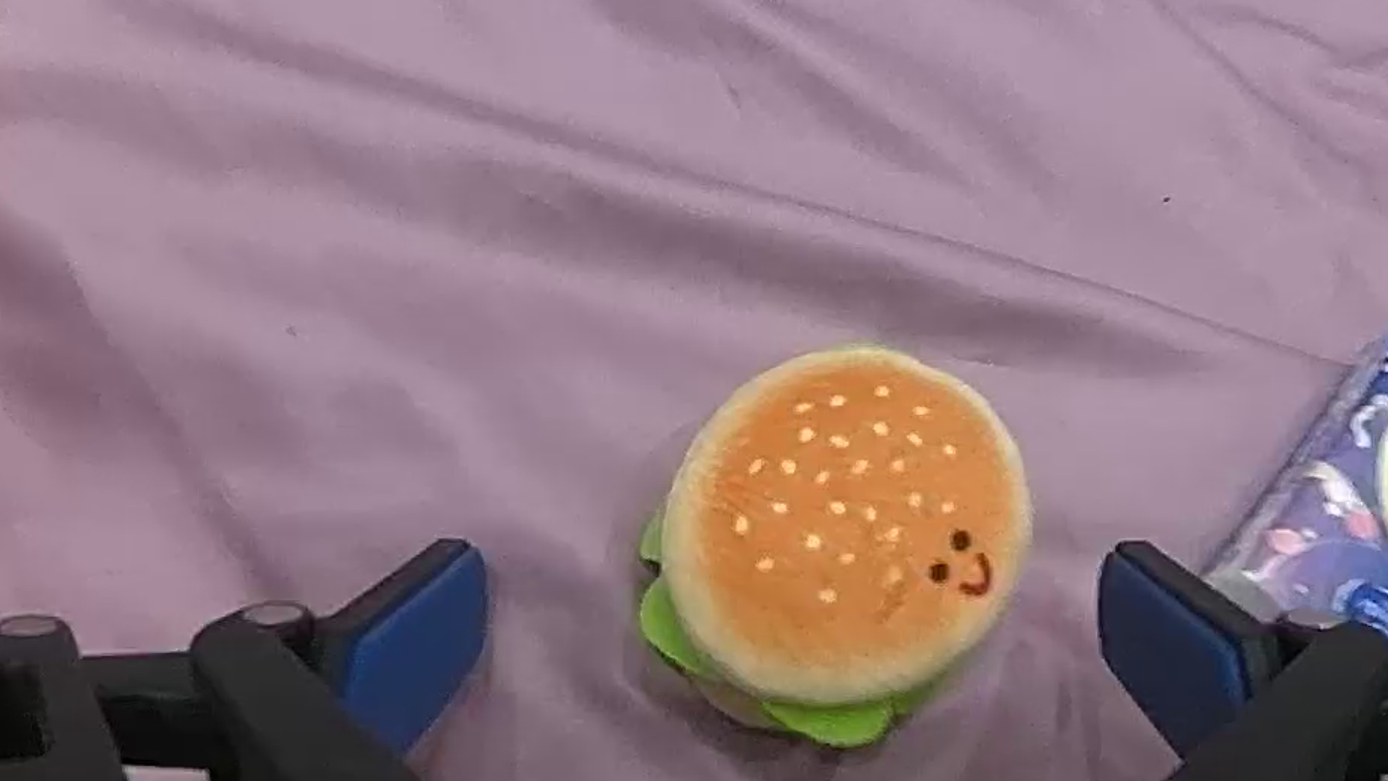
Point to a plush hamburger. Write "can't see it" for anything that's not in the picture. (841, 525)
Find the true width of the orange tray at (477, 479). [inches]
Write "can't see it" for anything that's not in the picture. can't see it
